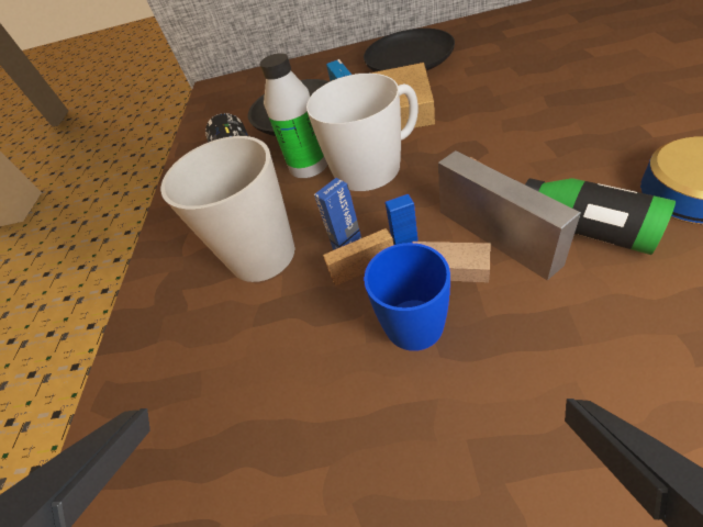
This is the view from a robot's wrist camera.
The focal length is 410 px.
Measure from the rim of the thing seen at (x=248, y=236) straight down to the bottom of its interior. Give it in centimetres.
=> 11.1 centimeters
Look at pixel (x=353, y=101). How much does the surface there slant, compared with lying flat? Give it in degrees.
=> 86 degrees
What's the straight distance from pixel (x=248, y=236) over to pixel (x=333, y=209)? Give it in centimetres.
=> 7.8 centimeters
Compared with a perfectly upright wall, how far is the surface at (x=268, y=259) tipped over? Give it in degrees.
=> 7 degrees
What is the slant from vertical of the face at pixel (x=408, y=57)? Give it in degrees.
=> 90 degrees
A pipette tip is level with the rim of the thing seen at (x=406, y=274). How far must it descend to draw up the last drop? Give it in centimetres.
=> 6.6 centimeters
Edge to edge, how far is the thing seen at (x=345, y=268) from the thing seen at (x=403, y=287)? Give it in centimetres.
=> 4.3 centimeters
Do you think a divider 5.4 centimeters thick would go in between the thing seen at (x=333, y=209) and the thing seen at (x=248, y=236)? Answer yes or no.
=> no
